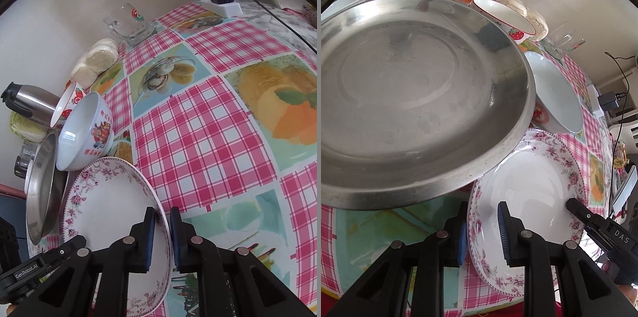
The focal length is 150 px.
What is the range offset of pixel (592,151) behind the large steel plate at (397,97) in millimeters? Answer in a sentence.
Pixel (592,151) sits 183 mm further back.
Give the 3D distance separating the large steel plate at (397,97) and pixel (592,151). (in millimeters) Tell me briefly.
Somewhere around 374 mm.
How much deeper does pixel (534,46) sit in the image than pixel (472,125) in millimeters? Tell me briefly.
Around 156 mm, I think.
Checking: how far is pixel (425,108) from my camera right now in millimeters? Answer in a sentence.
Pixel (425,108) sits about 102 mm away.
